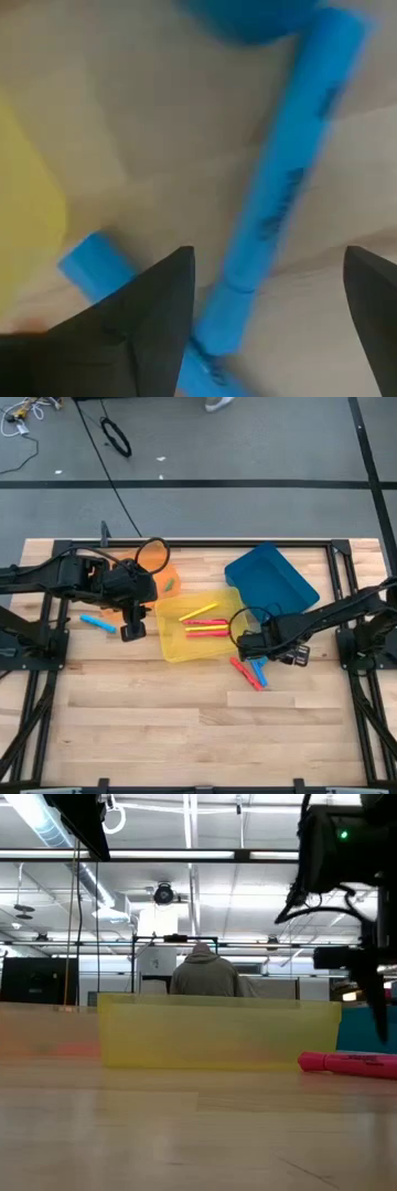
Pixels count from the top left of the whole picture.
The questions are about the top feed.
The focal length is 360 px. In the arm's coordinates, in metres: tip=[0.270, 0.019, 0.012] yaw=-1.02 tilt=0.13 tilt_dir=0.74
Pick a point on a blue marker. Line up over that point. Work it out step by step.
Blue marker: at (280, 199)
Spot straight below the gripper: (270, 246)
Gap right in the image: about 0.003 m
Gap up in the image: about 0.017 m
Image right, in the arm's axes = (cos(yaw), sin(yaw)) = (cos(-1.02), sin(-1.02)) = (0.523, -0.852)
Image up, in the arm's axes = (-sin(yaw), cos(yaw)) = (0.852, 0.523)
Move = gap right * image right + gap up * image up = 0.003 * (0.523, -0.852) + 0.017 * (0.852, 0.523) = (0.016, 0.006) m
Goal = tip + move = (0.270, 0.019) + (0.016, 0.006) = (0.286, 0.025) m
Length of the move = sqrt(0.016^2 + 0.006^2) = 0.017 m
Lined up before the move (within 0.02 m)? 0.017 < 0.02, so yes
